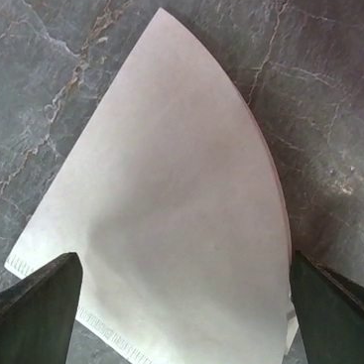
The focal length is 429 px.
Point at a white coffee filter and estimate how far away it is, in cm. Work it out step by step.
Position in the image: (178, 223)
Edges: (107, 344), (264, 140)
Size in the image = sqrt((264 - 107)**2 + (344 - 140)**2) = 257 px
Actual size ~ 9.9 cm
Depth = focal length * actual size / size in the image = 429 * 9.9 / 257 = 16.5 cm
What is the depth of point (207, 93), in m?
0.152
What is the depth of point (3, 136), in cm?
17.2
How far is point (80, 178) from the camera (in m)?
0.165
